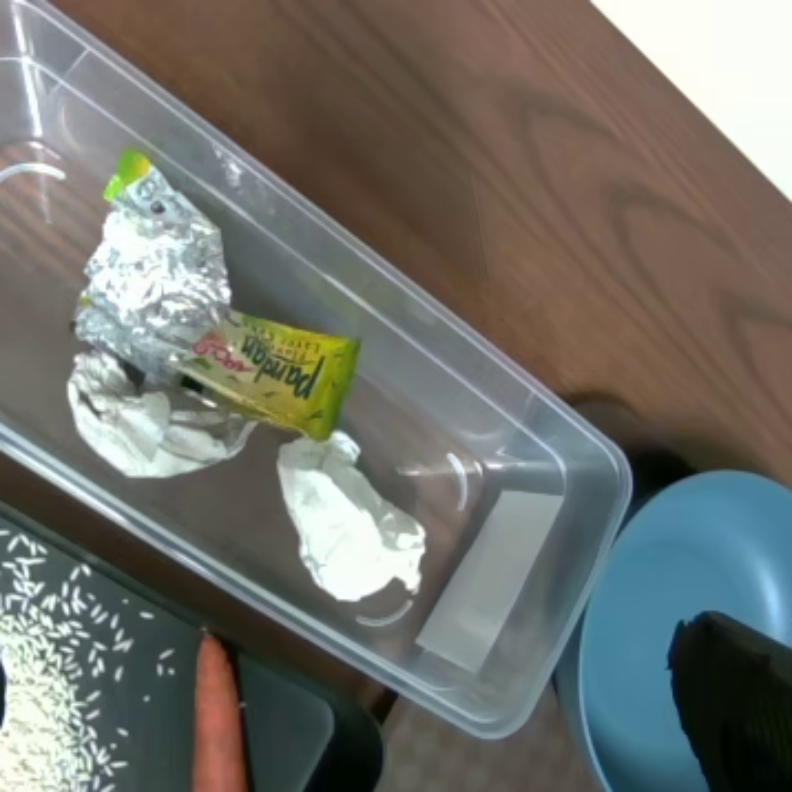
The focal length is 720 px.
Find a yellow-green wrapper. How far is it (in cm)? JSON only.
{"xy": [279, 368], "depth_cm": 32.2}
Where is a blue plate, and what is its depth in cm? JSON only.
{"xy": [728, 549], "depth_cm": 43.5}
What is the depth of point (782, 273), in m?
0.489
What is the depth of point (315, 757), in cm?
34.8
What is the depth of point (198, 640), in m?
0.335
